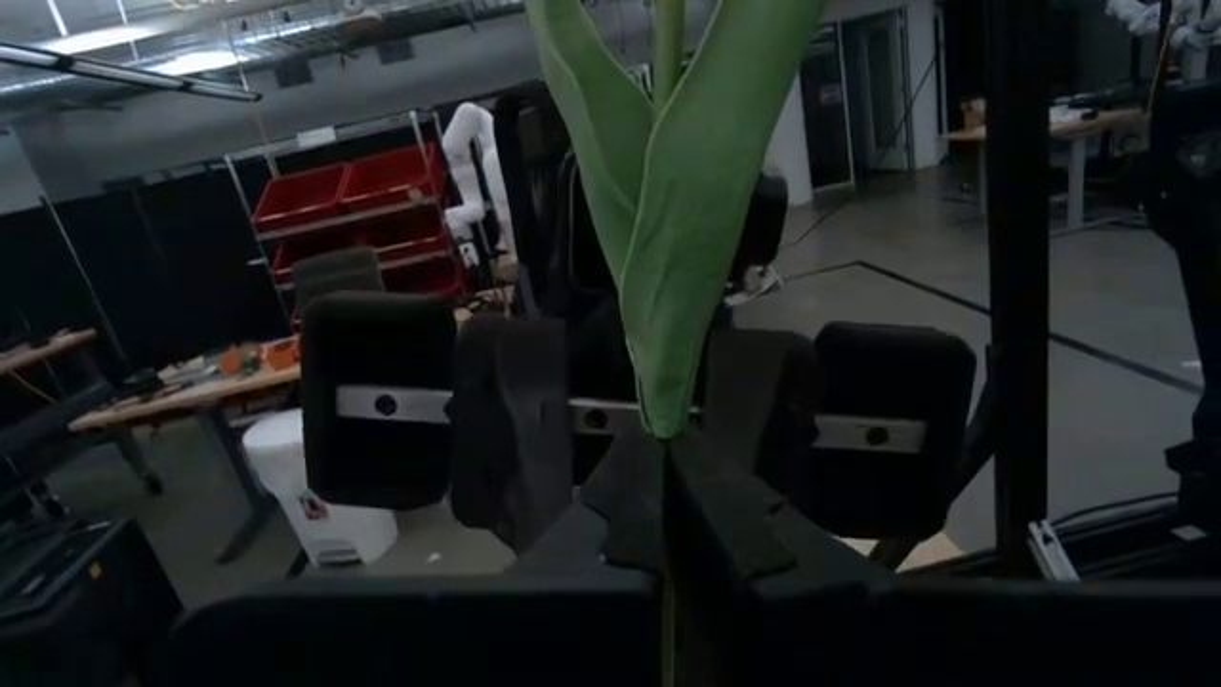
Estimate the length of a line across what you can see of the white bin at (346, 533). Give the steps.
Actual span ~ 69.6 cm
Edges: (252, 427), (372, 559)
Apparent span = sqrt((372 - 252)**2 + (559 - 427)**2) = 178 px
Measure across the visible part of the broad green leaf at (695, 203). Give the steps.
Actual span ~ 1.7 cm
Edges: (642, 186), (742, 219)
Apparent span = sqrt((742 - 642)**2 + (219 - 186)**2) = 105 px
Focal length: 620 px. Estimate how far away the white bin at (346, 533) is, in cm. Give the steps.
Depth = focal length * actual span / apparent span = 620 * 69.6 / 178 = 242.4 cm
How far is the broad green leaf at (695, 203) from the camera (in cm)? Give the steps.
Depth = focal length * actual span / apparent span = 620 * 1.7 / 105 = 10.0 cm
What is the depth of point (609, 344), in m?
0.19
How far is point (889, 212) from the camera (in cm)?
570.1
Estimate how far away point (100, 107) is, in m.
4.01
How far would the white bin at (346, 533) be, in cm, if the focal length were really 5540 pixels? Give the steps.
Depth = focal length * actual span / apparent span = 5540 * 69.6 / 178 = 2166.2 cm
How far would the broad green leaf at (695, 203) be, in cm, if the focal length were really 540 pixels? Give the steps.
Depth = focal length * actual span / apparent span = 540 * 1.7 / 105 = 8.7 cm
